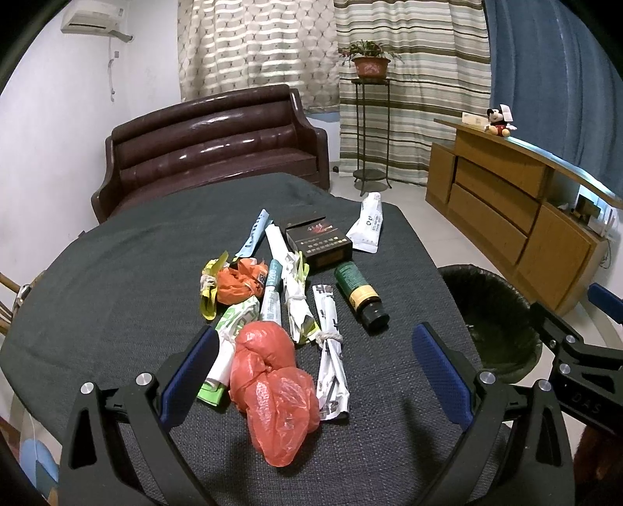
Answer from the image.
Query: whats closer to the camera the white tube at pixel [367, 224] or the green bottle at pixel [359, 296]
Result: The green bottle
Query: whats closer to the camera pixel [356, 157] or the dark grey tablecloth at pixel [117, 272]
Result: The dark grey tablecloth at pixel [117, 272]
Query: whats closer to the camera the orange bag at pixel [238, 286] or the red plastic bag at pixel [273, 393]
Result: The red plastic bag
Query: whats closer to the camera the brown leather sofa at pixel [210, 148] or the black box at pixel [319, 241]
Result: The black box
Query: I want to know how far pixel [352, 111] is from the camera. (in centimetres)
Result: 178.8 cm
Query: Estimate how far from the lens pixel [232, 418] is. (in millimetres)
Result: 124 mm
